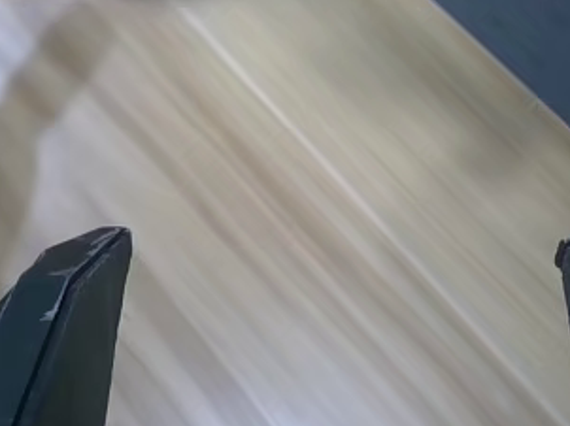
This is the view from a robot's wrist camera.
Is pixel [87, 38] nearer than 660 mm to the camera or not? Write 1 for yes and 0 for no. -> 1
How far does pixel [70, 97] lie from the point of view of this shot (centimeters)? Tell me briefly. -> The distance between the lens and pixel [70, 97] is 29.9 cm.
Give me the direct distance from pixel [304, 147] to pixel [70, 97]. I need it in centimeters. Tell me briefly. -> In the real scene, pixel [304, 147] and pixel [70, 97] are separated by 9.5 cm, point to point.
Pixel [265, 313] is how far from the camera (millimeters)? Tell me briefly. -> Pixel [265, 313] lies at roughly 263 mm from the camera.
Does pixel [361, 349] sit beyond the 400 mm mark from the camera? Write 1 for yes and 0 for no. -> 0
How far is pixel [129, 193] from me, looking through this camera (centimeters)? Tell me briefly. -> Relative to the camera, pixel [129, 193] sits at a depth of 28.1 cm.
